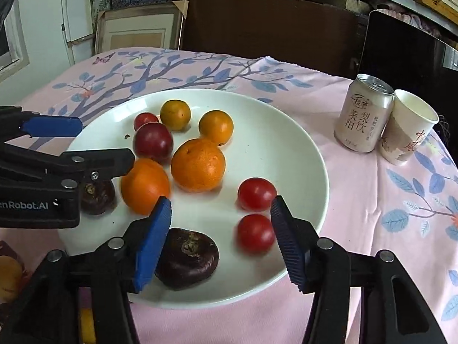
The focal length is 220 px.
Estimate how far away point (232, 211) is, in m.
0.183
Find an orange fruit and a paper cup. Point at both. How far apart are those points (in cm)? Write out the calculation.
Orange fruit: at (199, 163), depth ≈ 17.4 cm
Paper cup: at (411, 120), depth ≈ 18.7 cm
Difference in the image plane ≈ 24.2 cm
Depth difference = 18.7 − 17.4 = 1.3 cm
Total distance = √(difference in the image plane² + depth difference²) = √(24.2² + 1.3²) = 24.2 cm
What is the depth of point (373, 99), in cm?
20.7
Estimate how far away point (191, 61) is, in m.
0.438
